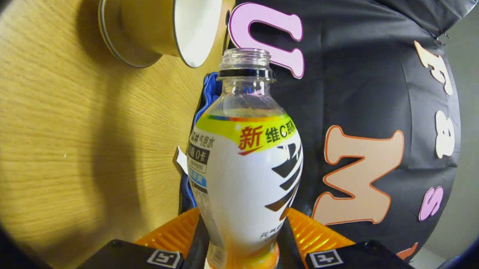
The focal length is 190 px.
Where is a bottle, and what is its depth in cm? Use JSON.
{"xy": [244, 149], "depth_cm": 7.5}
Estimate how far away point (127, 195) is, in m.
0.162
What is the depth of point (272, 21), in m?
0.619
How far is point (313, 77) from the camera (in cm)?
60.2
